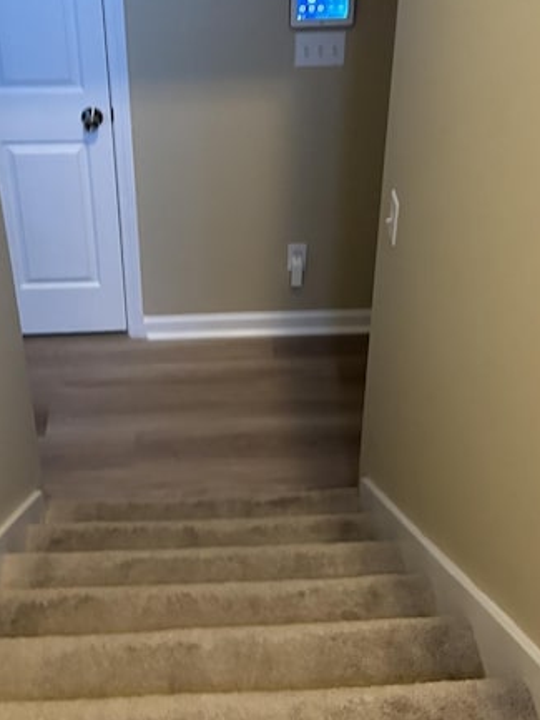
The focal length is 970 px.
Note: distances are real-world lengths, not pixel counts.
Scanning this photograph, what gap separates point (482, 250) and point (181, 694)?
95 cm

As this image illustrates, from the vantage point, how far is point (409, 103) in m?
2.19

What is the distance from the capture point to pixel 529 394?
160cm

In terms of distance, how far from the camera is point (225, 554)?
2.49 m

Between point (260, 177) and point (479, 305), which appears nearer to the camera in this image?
point (479, 305)

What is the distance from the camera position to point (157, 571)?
8.04ft

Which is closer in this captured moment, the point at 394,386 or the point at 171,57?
the point at 394,386

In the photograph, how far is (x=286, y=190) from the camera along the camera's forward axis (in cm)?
361

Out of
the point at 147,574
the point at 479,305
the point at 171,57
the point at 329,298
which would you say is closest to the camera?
the point at 479,305

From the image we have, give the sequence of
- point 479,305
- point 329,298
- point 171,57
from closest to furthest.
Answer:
point 479,305 → point 171,57 → point 329,298

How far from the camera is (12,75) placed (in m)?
3.27

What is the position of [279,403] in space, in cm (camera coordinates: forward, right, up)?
(372, 4, -16)

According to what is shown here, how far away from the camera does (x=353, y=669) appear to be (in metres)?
1.91

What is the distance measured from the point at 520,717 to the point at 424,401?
2.47ft

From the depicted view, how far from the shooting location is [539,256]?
4.89 ft

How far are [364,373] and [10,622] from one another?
6.70 feet

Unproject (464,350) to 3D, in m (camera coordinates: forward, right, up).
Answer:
(1.91, 0.37, 0.02)

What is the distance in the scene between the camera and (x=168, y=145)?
346 cm

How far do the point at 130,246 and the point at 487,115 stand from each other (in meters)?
2.25

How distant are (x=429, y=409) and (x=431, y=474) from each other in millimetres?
150

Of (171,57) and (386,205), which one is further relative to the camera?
(171,57)

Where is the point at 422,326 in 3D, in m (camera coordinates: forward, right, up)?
(2.19, 0.34, 0.08)

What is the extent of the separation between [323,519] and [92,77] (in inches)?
66.6
